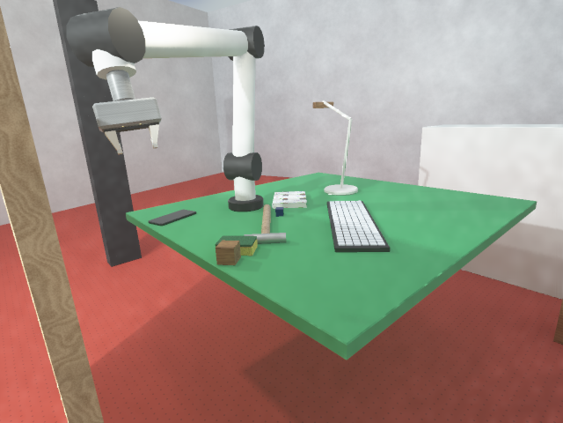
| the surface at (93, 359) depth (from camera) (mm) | 1346 |
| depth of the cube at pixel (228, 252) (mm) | 744 |
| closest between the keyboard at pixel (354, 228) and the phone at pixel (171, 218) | keyboard |
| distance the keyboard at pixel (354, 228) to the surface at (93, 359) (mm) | 1205 |
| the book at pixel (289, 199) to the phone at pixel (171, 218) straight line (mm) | 426 |
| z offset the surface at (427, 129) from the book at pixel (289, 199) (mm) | 687 |
